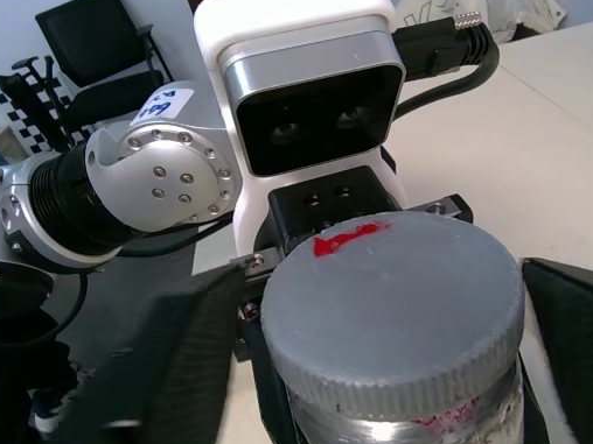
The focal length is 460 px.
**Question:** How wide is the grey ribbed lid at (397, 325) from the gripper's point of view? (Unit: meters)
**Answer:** 0.046 meters

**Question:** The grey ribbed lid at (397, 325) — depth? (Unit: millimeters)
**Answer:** I'd estimate 78 millimeters.

